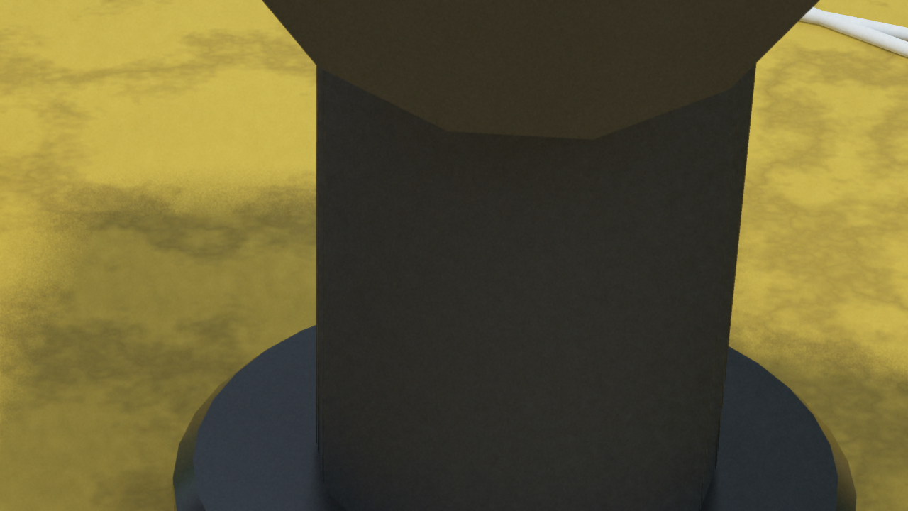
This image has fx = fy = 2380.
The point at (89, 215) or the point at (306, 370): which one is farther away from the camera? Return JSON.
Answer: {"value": "point at (89, 215)"}
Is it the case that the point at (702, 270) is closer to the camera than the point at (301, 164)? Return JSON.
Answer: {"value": true}
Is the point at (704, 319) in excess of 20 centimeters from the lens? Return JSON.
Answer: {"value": true}
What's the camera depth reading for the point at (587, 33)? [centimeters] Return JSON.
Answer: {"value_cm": 36.4}
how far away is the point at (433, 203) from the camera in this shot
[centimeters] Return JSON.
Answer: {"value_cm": 40.2}
